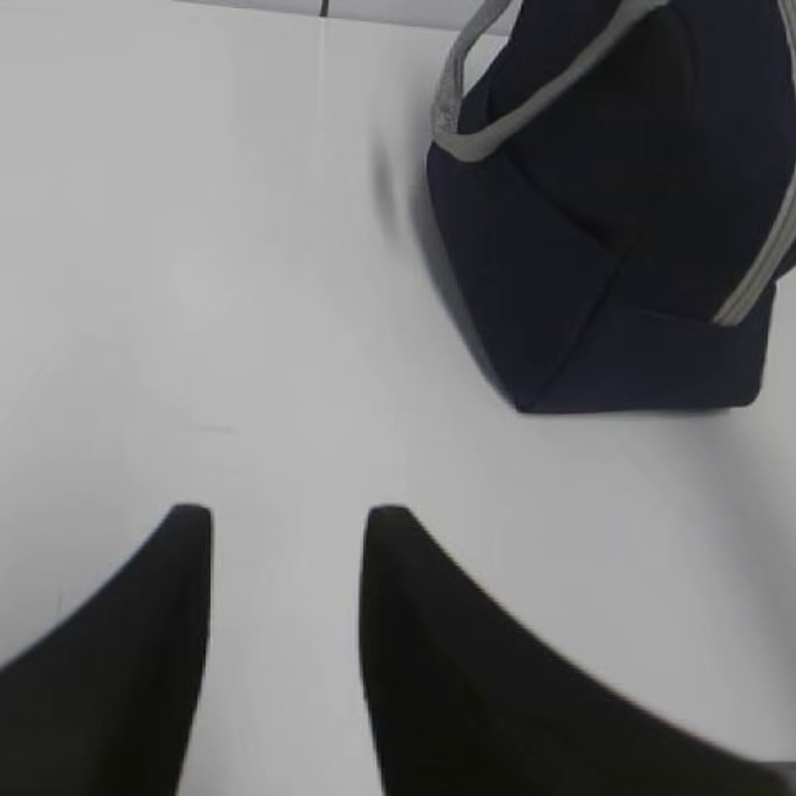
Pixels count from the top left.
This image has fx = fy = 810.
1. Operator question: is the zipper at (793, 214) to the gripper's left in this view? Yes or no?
no
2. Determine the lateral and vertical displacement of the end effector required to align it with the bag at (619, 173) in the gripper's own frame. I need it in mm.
141 millimeters right and 25 millimeters up
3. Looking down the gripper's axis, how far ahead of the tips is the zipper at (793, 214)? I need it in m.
0.231 meters
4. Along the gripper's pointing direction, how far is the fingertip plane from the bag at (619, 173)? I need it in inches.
10.1 inches
